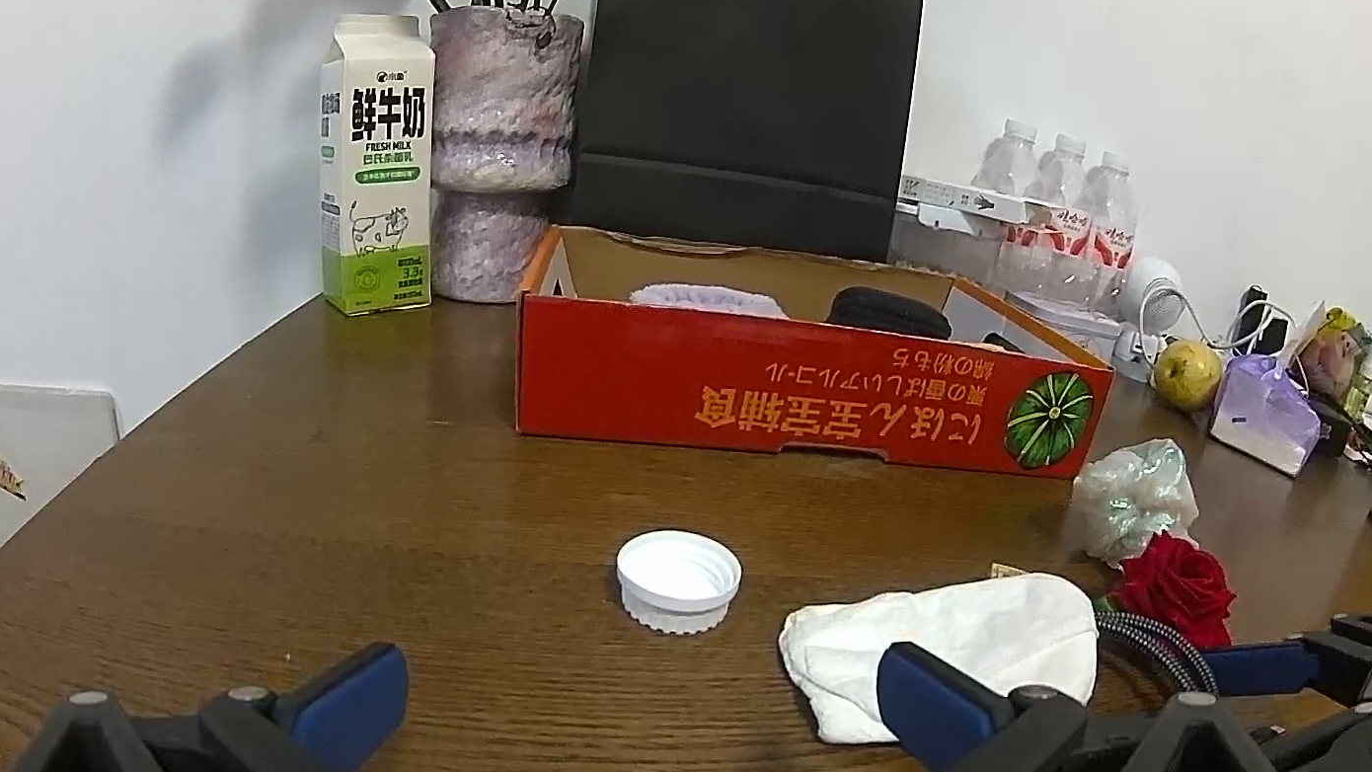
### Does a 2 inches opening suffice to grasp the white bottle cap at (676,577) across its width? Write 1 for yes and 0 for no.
1

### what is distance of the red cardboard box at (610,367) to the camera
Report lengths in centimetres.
34.2 centimetres.

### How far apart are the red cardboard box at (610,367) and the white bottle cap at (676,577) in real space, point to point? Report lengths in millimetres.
135 millimetres.

